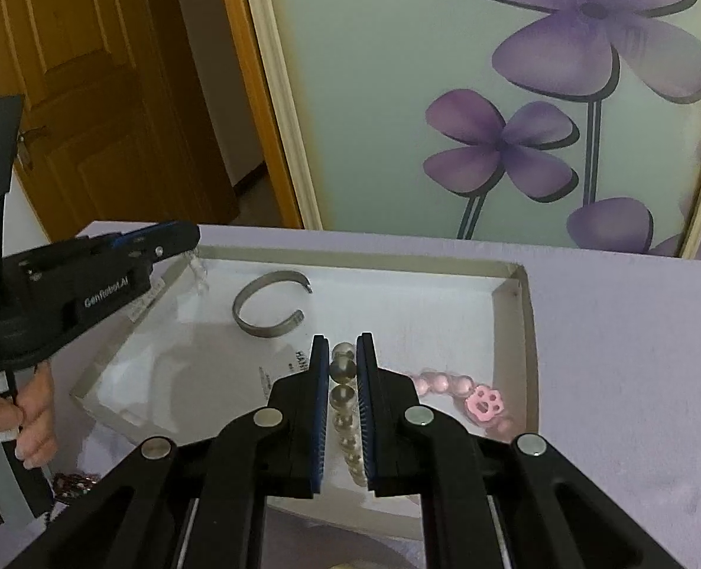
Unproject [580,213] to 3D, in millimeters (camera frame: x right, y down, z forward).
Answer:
(430, -123, 572)

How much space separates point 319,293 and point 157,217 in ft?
4.832

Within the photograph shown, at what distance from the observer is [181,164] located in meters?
1.537

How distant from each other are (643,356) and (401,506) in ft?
0.616

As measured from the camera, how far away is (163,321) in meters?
0.294

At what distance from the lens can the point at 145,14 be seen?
3.557 feet

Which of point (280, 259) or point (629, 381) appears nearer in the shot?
point (629, 381)

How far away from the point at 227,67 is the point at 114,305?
222.6 cm

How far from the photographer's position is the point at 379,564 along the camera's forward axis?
0.457ft

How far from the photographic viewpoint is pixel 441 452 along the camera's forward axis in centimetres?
6.5

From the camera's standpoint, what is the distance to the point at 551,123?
48.8 centimetres

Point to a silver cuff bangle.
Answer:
(270,311)

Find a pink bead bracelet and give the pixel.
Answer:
[486, 400]

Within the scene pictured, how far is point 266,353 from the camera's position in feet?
0.831

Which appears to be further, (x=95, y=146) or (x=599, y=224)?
(x=95, y=146)

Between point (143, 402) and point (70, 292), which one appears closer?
point (70, 292)

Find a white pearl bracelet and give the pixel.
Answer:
(344, 397)

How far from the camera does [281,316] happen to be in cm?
27.8

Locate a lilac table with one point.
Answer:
[669, 373]

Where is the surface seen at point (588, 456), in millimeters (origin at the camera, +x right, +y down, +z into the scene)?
(133, 99, 155)

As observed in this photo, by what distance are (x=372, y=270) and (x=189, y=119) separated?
1.676 meters
